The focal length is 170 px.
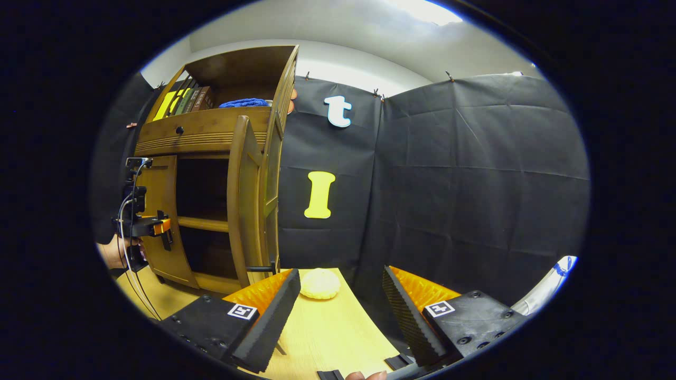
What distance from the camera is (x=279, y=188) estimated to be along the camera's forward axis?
3.223 feet

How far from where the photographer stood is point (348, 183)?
1.147m

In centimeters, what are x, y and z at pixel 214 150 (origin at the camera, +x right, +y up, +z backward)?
(-33.0, 13.2, -34.5)

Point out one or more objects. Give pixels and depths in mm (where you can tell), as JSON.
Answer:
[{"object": "cabinet", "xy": [205, 137], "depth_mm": 332}, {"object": "wooden table", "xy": [327, 327]}]

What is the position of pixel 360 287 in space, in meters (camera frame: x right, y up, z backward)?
(0.173, -0.876, -1.193)

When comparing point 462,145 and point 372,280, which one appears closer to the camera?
point 462,145

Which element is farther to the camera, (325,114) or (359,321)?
(325,114)

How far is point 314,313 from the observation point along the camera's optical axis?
508 mm

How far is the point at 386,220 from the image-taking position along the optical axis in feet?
3.465

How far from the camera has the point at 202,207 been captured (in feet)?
1.923

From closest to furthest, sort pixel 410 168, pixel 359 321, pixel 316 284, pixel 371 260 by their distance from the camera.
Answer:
pixel 359 321 < pixel 316 284 < pixel 410 168 < pixel 371 260

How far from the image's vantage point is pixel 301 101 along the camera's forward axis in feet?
3.153

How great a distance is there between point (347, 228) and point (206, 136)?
105.5 cm

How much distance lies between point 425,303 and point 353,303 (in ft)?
2.268

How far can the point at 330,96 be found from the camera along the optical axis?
1.032m

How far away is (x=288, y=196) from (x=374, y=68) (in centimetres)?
149.9

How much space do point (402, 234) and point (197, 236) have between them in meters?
1.189

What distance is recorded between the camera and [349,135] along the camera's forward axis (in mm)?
1106
